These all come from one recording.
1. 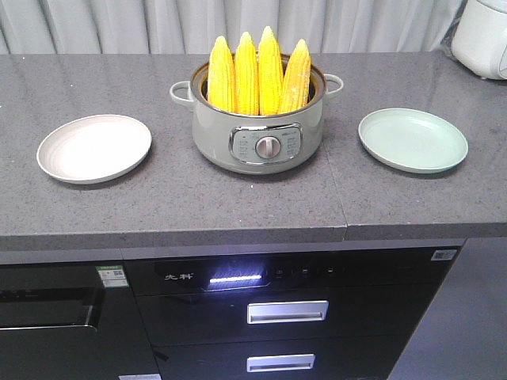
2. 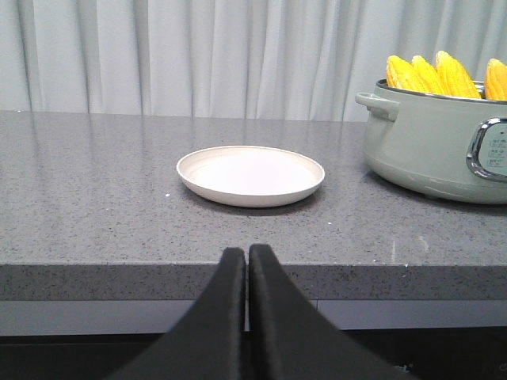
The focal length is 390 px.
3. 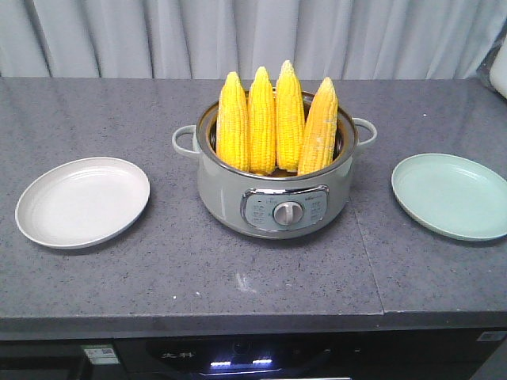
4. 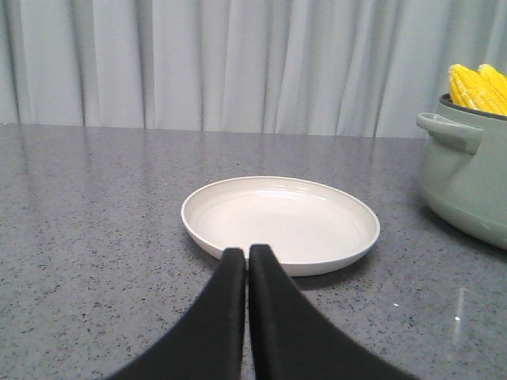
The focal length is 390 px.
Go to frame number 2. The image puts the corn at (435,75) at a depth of 595 mm.
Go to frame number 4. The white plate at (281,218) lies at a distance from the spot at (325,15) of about 500 mm.
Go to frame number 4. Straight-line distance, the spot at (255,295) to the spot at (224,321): 18 mm.
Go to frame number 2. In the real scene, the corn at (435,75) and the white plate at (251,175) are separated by 318 mm, point to point.
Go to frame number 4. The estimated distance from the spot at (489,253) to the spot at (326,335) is 394 mm.
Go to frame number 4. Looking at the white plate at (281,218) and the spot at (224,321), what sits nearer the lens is the spot at (224,321).
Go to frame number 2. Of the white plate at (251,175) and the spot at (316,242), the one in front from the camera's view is the spot at (316,242).
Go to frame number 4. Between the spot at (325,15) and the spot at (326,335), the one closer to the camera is the spot at (326,335).
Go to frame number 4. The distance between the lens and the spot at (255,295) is 93 mm.
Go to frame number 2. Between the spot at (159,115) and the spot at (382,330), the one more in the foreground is the spot at (382,330).
